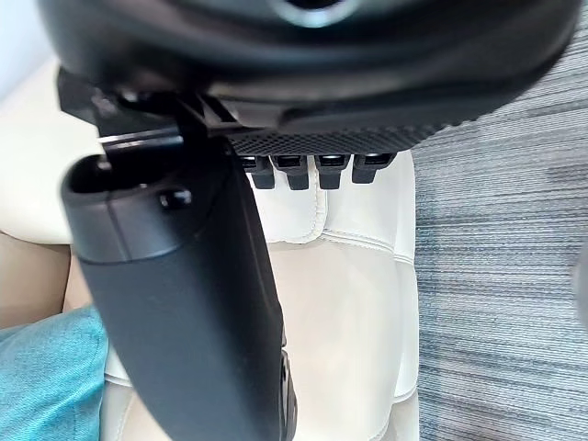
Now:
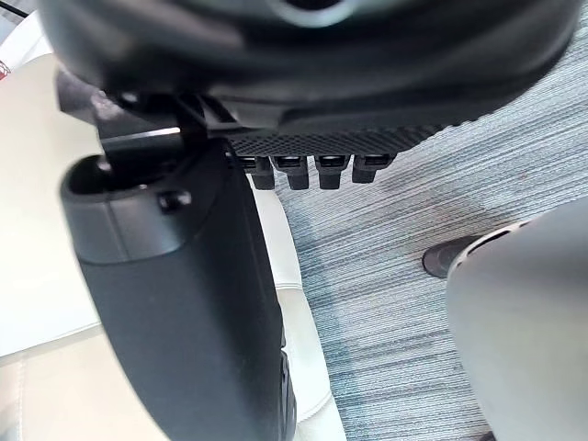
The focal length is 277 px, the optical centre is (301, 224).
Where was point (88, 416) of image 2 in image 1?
hidden
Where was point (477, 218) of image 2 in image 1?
out of view
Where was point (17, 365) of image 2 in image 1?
hidden
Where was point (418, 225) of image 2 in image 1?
[584, 235]
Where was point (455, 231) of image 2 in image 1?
out of view
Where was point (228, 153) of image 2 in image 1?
on the gripper
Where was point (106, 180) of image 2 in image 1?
on the gripper
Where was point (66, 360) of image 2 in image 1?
hidden
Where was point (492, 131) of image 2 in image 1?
out of view
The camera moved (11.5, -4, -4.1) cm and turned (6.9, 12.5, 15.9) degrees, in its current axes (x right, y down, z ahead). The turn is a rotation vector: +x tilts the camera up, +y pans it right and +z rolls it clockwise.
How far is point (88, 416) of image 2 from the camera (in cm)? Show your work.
Match in image 1: hidden, so can't triangulate
Depth: about 32.6 cm
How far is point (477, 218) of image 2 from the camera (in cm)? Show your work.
Match in image 1: out of view, so can't triangulate
Depth: about 56.6 cm
